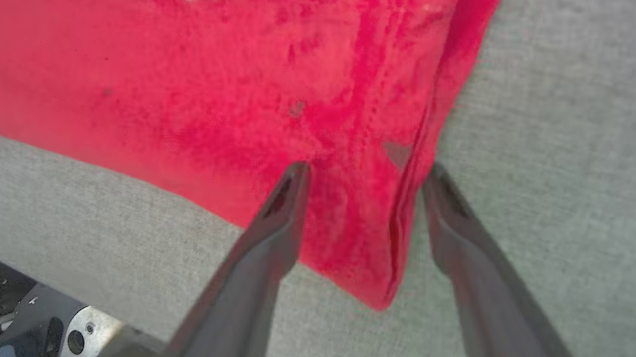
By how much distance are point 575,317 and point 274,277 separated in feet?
0.320

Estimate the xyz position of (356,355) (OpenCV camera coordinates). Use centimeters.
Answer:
(1.5, 6.5, 13.0)

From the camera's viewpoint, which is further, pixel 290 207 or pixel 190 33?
pixel 190 33

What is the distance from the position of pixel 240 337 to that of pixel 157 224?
89 millimetres

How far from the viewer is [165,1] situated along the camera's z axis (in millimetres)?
120

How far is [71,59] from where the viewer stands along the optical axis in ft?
0.452

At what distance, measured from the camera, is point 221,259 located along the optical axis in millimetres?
136

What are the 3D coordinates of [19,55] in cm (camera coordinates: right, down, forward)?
(-12.0, -5.0, 14.4)

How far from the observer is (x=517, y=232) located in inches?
4.05

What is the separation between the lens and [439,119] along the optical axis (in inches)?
3.99

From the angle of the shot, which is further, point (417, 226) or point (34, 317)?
point (34, 317)

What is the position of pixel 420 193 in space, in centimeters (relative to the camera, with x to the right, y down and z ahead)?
(3.3, 0.5, 11.0)

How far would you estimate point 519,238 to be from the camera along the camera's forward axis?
10.3 centimetres

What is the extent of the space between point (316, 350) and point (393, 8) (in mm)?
123

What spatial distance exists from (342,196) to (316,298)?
40 mm

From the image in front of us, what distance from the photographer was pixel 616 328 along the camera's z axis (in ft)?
0.327

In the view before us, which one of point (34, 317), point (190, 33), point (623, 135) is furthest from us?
point (34, 317)

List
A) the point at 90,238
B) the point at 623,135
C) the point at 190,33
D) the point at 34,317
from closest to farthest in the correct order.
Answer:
1. the point at 623,135
2. the point at 190,33
3. the point at 90,238
4. the point at 34,317

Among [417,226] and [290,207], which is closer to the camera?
[290,207]

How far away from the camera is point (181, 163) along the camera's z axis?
131 mm

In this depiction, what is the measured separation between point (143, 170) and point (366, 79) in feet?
0.302

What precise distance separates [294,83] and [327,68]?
12mm

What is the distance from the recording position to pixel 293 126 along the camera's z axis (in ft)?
0.379
